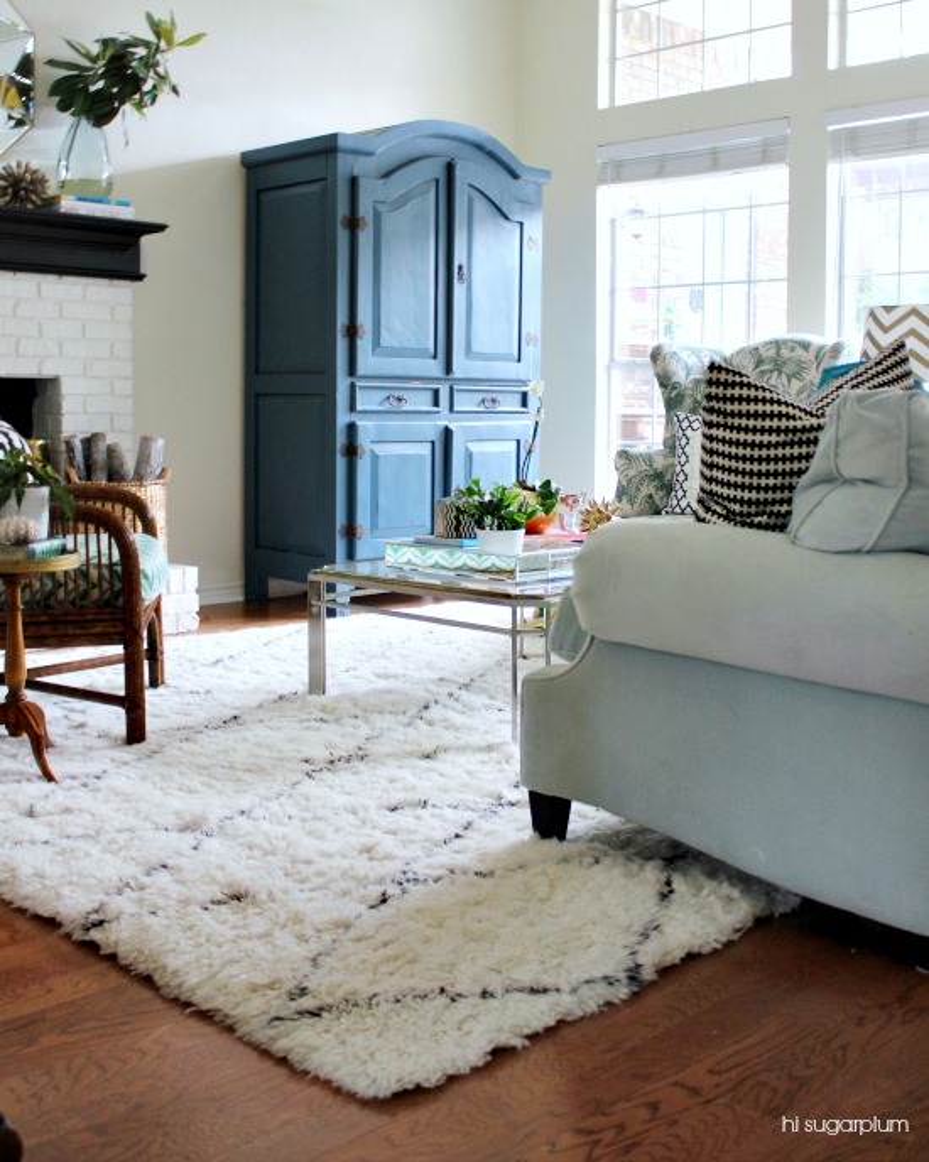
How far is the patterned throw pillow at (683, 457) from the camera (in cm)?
433.2
